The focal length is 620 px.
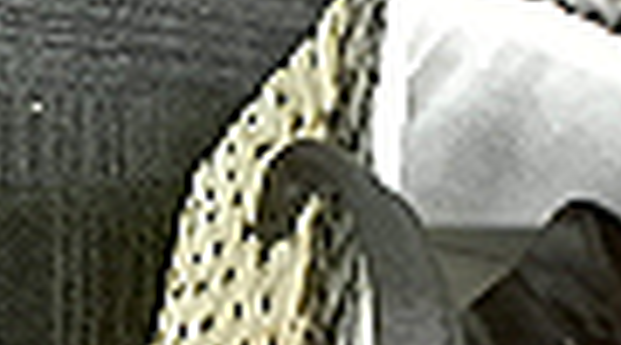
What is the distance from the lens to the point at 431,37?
0.21 meters

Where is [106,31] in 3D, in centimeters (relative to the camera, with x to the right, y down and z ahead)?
(-11.3, -7.8, 34.3)

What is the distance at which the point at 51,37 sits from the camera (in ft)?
1.07

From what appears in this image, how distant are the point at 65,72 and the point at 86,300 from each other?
0.404 feet

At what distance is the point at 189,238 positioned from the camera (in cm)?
28.7

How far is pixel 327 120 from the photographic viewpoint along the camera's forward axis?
7.15 inches

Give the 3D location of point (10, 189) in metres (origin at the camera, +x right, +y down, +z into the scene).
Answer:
(-0.145, 0.007, 0.284)

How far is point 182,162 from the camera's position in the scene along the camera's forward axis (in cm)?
33.3

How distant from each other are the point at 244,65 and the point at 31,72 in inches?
4.85

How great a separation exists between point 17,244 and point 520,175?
0.751 feet

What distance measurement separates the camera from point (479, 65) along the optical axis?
22.9 cm

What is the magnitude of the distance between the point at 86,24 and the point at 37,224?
0.12 m

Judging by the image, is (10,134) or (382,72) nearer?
(382,72)

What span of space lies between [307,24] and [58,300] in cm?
23.4

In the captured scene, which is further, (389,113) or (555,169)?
(555,169)

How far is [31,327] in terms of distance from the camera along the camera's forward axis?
26.4 centimetres

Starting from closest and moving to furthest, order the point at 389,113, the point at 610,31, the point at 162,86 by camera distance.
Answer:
1. the point at 389,113
2. the point at 610,31
3. the point at 162,86

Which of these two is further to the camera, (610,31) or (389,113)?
(610,31)

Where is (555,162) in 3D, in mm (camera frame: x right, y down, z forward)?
(99, -3, 273)

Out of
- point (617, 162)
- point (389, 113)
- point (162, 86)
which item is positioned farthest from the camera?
point (162, 86)

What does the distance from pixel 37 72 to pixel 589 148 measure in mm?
259

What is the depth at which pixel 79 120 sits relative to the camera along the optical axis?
12.39 inches

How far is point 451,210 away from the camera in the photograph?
0.976 ft
